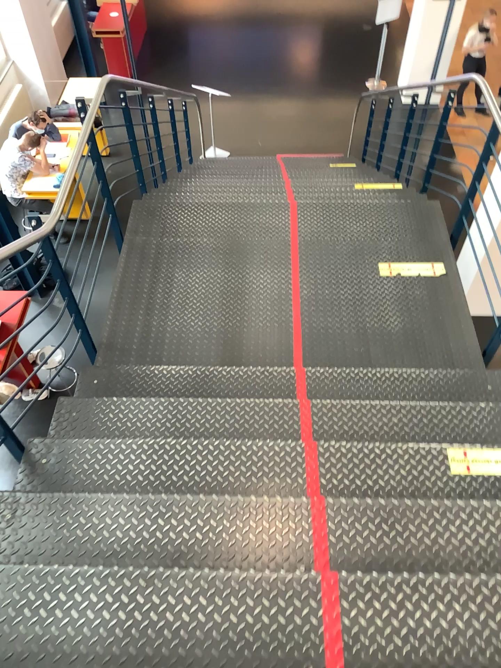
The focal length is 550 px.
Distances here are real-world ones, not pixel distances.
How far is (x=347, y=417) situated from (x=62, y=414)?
50.4 inches

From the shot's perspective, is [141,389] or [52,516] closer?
[52,516]

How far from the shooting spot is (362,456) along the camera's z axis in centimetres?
221

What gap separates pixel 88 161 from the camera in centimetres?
318

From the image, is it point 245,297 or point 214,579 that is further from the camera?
point 245,297

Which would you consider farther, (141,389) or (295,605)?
(141,389)

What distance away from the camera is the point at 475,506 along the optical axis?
191cm

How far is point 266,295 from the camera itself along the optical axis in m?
3.39

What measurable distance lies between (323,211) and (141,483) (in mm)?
2558

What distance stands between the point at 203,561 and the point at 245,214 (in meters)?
2.63

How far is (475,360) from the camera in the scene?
3016 mm

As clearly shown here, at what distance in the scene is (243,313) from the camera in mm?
3303

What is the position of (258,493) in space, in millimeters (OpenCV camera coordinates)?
(32, 592, 1979)

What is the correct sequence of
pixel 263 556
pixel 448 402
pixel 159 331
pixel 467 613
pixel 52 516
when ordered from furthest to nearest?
pixel 159 331 > pixel 448 402 > pixel 52 516 > pixel 263 556 > pixel 467 613

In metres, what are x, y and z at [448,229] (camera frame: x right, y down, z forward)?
(1.34, -0.66, 3.73)

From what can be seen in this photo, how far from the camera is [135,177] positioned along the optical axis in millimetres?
4418

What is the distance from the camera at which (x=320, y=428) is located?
242cm

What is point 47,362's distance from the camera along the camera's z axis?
8.18 ft

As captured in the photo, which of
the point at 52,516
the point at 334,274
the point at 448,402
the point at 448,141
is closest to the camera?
the point at 52,516

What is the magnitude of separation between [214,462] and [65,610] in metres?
0.78

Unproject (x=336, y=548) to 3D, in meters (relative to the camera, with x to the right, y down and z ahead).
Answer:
(0.28, 0.71, 1.78)

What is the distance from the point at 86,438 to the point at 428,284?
2.23m

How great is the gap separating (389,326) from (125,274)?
1650 millimetres
